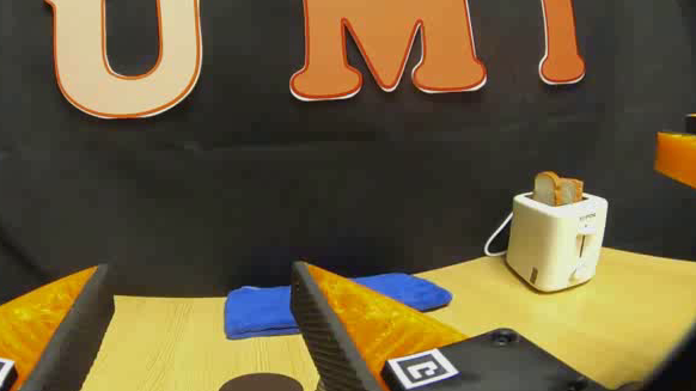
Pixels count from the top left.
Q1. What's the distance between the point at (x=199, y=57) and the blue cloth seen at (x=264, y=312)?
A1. approx. 45.9 cm

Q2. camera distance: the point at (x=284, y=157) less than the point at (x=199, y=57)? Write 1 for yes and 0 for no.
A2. 0

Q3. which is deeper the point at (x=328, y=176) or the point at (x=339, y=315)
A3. the point at (x=328, y=176)

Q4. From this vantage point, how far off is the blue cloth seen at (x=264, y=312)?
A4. approx. 56.7 cm

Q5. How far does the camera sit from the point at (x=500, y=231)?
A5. approx. 76.2 cm

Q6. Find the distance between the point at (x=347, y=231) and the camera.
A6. approx. 66.6 cm

